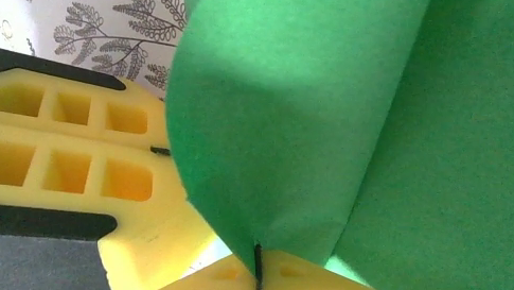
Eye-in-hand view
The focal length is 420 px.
How should I move — left/right, up/down — so the gripper aims at the paper at [335, 49]? No need to be exact.
That's 1 cm to the right and 5 cm up.
If I'm looking through this camera, how far away is the paper at [335, 49]? No need to be exact.
Estimated at 7 cm.
